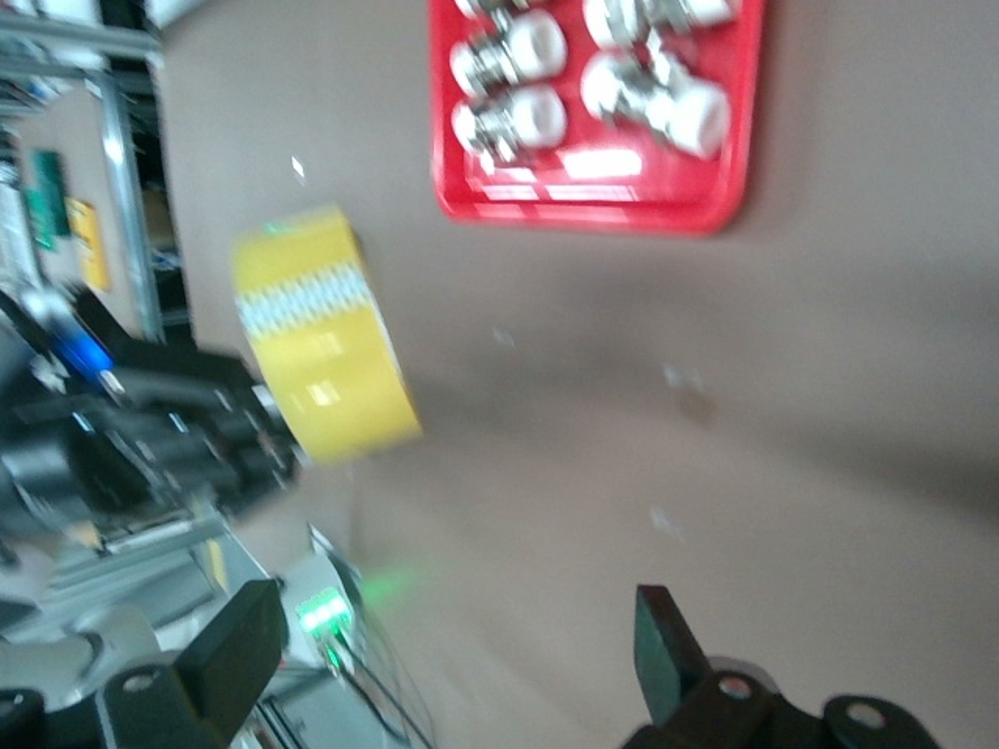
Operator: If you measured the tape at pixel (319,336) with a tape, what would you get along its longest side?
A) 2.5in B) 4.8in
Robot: B)
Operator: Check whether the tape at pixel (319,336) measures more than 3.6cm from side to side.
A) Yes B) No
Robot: A)
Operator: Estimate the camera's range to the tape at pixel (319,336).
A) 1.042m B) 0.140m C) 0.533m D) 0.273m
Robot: D)
